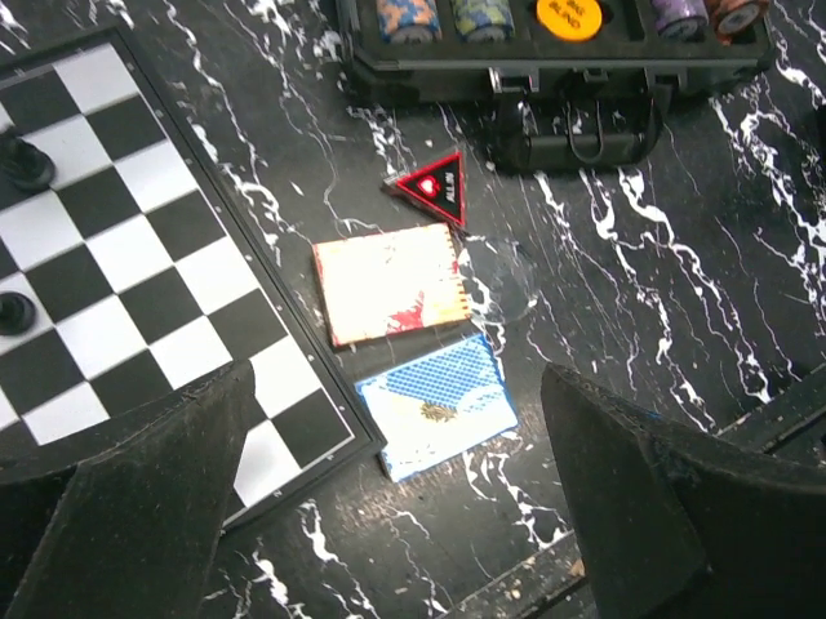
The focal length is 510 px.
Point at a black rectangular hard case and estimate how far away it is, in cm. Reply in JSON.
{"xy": [633, 70], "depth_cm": 35.7}
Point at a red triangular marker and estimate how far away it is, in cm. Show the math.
Position in the image: (434, 187)
Edge pixels: (393, 193), (463, 190)
Size in pixels = √((463 - 393)² + (193 - 190)²) = 70 px
True size ≈ 5.0 cm
Depth = focal length · true size / size in pixels = 510 · 5.0 / 70 = 36.4 cm
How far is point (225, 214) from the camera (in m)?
0.308
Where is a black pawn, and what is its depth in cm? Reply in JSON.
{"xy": [27, 167], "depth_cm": 27.3}
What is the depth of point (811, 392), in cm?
40.5
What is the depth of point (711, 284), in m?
0.401
